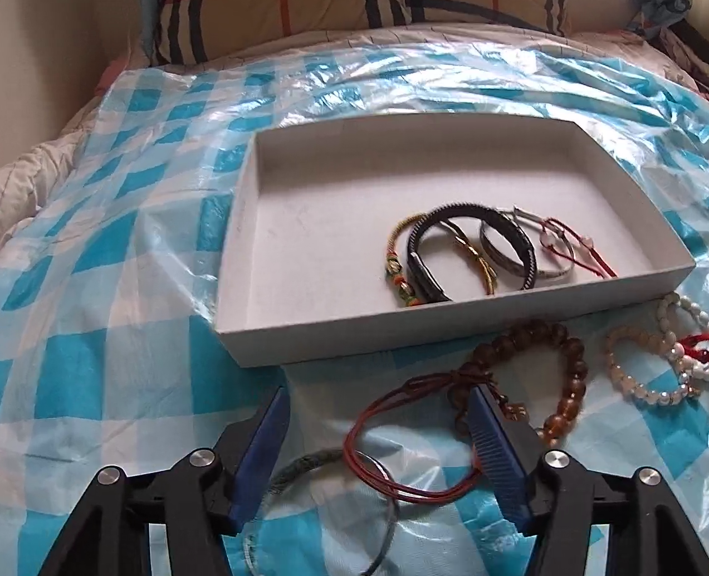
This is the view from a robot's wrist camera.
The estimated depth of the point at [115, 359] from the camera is 16 cm.
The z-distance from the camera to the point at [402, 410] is 14 cm.
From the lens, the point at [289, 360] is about 16 cm away.
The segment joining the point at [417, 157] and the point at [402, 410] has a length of 20 cm.
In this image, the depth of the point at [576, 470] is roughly 6 cm.
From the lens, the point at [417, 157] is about 26 cm away.
